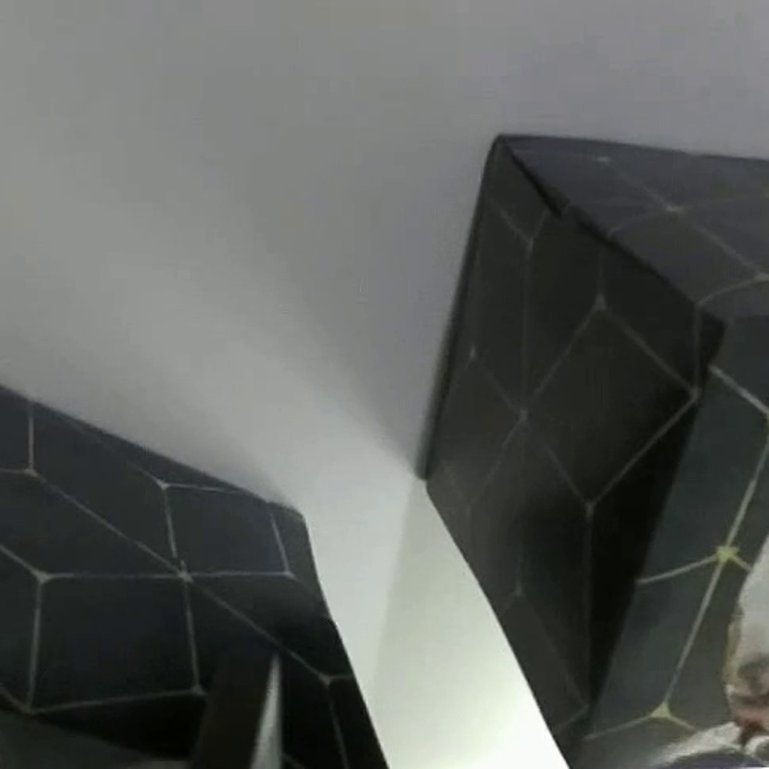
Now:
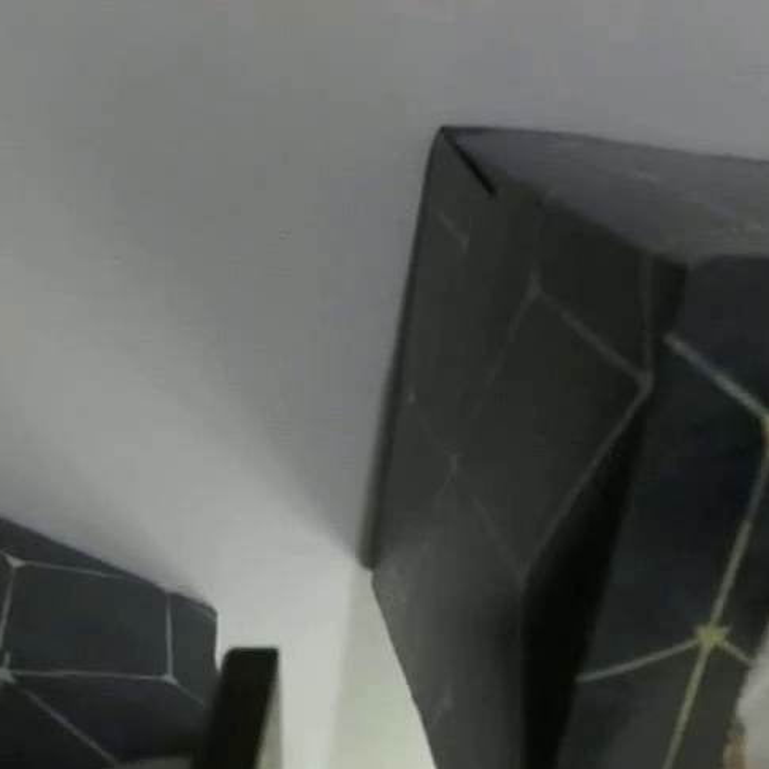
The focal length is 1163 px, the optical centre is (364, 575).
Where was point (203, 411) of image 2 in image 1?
[301, 360]
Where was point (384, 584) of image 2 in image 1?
[443, 492]
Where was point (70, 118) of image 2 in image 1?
[211, 134]
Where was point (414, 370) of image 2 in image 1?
[474, 330]
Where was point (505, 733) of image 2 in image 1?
[573, 615]
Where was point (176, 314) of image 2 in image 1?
[284, 285]
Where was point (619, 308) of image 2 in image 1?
[675, 339]
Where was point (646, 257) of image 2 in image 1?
[696, 310]
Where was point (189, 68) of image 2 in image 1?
[306, 94]
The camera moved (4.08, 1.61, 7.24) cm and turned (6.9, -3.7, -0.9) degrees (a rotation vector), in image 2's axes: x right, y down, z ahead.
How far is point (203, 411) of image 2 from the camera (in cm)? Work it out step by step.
Match in image 1: (301, 360)
Lens distortion: small
With the camera's turn undone = (301, 360) rotated by (-6.9, 3.7, 0.9) degrees = (379, 502)
Disparity in x = 379 - 203 = 176 px
Pixels from centre = 379 - 364 = 15 px
Depth = (focal length × move right - pixels from centre × move ahead) / disparity = (1163 × 4.08 - 15 × 7.24) / 176 = (4745.04 - 108.6) / 176 = 4636.44 / 176 = 26.3 cm
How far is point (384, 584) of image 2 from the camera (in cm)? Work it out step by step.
Match in image 1: (443, 492)
Lens distortion: small
With the camera's turn undone = (443, 492) rotated by (-6.9, 3.7, 0.9) degrees = (519, 634)
Disparity in x = 519 - 384 = 135 px
Pixels from centre = 519 - 364 = 155 px
Depth = (focal length × move right - pixels from centre × move ahead) / disparity = (1163 × 4.08 - 155 × 7.24) / 135 = (4745.04 - 1122.2) / 135 = 3622.84 / 135 = 26.8 cm
